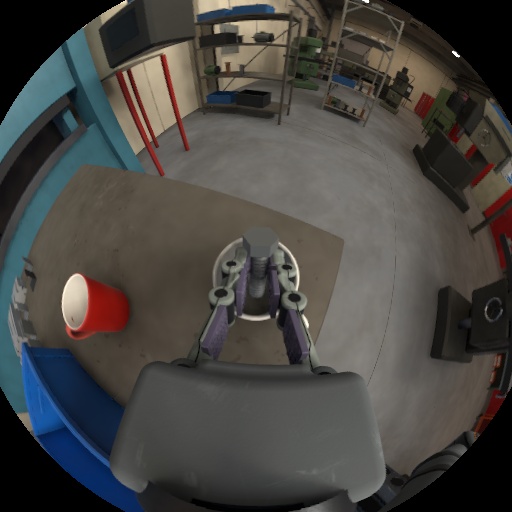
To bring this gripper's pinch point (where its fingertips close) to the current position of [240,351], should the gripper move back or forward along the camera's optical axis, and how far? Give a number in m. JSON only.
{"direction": "forward", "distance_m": 0.072}

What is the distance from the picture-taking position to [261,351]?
0.212 m

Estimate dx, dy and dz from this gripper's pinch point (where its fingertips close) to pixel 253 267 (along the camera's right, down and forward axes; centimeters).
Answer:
(-0.4, -0.1, 0.5)

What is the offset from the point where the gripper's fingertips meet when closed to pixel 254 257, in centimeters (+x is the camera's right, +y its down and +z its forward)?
(-0.3, -1.0, -0.4)

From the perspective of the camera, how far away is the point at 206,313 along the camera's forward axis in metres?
0.230

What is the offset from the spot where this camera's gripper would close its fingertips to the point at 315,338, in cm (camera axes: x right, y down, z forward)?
(8.3, 10.7, 7.9)

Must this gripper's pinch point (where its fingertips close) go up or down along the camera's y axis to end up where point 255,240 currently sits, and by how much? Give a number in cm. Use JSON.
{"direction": "up", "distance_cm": 2.2}

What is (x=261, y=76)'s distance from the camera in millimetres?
1329

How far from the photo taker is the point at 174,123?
1.988 metres

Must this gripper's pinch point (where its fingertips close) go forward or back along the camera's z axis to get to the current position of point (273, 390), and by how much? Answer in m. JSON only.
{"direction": "back", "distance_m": 0.102}

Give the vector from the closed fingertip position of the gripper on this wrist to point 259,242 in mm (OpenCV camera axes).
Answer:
(0, -21, -17)

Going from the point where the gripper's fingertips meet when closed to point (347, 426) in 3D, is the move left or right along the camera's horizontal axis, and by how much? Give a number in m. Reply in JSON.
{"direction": "right", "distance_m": 0.022}

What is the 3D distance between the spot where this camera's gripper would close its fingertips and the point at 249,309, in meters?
0.107

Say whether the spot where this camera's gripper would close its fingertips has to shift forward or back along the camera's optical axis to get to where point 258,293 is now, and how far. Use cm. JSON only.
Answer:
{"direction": "forward", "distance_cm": 2.8}

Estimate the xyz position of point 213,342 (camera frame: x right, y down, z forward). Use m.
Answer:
(-0.019, 0.039, 0.071)

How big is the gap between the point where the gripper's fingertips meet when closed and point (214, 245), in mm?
148

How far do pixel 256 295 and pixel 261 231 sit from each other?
0.068 m

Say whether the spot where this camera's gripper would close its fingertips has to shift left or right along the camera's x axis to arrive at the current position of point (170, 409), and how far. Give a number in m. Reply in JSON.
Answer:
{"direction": "left", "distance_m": 0.025}
